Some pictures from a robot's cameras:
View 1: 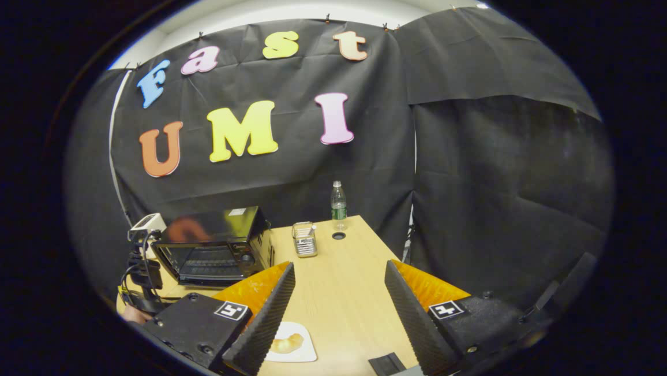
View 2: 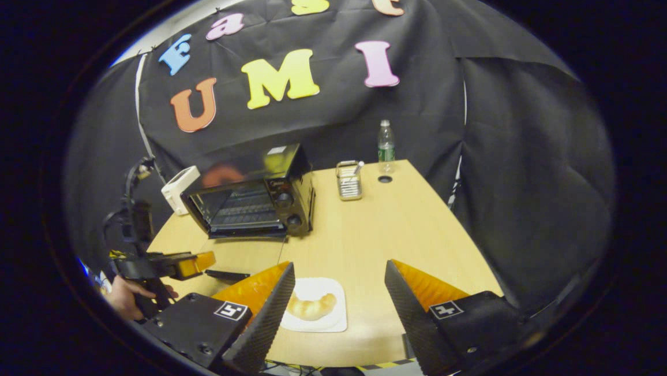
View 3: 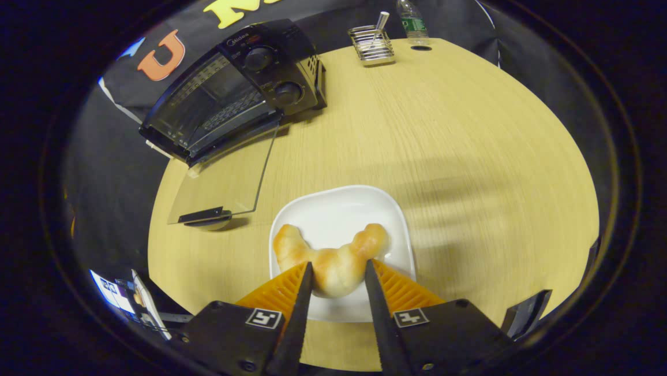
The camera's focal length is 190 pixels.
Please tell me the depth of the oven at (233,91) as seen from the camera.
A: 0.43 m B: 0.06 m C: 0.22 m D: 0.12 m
A
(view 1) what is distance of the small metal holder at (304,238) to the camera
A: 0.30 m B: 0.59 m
B
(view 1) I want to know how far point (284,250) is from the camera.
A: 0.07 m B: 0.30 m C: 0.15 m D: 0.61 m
D
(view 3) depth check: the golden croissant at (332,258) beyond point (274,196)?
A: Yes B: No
B
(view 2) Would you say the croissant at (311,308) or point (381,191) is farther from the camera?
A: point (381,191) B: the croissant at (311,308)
A
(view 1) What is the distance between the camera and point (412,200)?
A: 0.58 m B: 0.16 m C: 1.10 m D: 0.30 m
C
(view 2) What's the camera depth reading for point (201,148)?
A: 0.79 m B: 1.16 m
A
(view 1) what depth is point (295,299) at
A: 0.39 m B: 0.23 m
A
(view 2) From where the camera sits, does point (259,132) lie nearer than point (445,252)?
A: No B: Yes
A
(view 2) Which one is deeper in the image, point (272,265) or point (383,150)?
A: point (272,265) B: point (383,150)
B
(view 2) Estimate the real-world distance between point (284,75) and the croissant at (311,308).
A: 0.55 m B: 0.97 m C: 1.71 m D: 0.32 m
B
